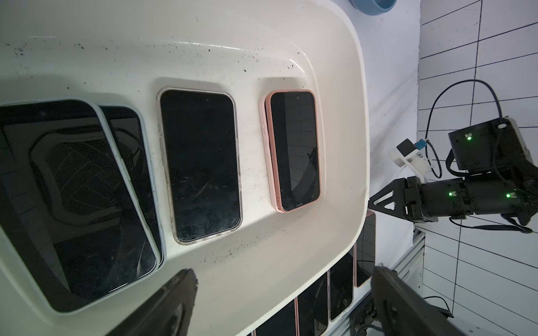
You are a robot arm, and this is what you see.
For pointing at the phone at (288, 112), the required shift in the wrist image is up.
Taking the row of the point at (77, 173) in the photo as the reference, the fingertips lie below it.
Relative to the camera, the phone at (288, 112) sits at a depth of 0.248m.
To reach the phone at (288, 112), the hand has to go right.
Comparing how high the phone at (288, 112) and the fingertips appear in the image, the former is higher.
